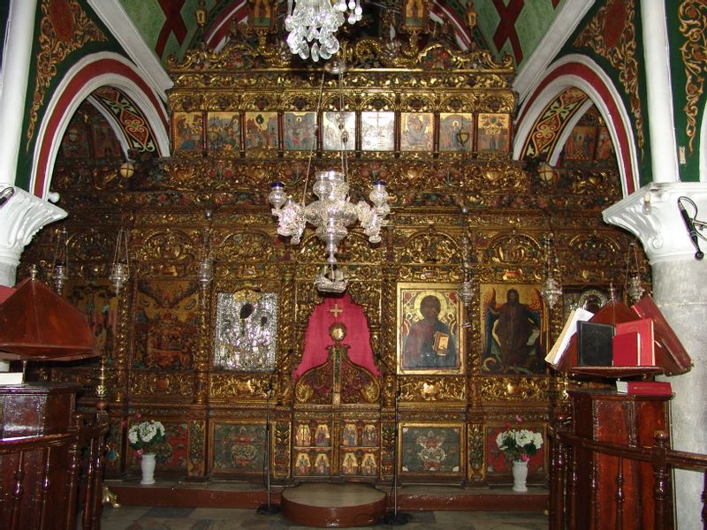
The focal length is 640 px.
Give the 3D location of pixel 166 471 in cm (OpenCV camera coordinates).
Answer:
(-233, 257, 796)

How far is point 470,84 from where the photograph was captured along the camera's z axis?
841 cm

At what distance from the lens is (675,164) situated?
5.58 metres

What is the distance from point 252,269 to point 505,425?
3.76 meters

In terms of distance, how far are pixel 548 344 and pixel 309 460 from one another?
3338 millimetres

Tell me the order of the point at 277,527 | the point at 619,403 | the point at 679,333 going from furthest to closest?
the point at 277,527
the point at 679,333
the point at 619,403

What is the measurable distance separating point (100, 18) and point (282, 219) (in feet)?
12.6

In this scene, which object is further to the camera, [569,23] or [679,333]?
[569,23]

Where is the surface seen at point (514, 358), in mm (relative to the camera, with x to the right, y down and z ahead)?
(2049, 1185, 8117)

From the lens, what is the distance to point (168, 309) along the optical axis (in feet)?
27.2

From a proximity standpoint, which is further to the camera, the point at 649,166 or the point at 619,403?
the point at 649,166

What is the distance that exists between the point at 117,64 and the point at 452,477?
6546 millimetres

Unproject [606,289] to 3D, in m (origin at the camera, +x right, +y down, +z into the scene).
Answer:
(3.31, 0.32, 8.34)

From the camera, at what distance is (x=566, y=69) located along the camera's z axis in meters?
7.69

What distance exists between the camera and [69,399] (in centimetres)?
483

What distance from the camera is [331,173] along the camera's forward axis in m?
5.05

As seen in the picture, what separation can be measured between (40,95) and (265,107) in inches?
119

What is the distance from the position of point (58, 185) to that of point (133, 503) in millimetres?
4296

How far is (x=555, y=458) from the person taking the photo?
5.00 metres

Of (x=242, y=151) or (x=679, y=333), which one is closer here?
(x=679, y=333)

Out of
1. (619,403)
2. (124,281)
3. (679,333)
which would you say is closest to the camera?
(619,403)

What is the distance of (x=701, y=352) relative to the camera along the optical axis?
534 cm

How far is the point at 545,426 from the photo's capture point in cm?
798
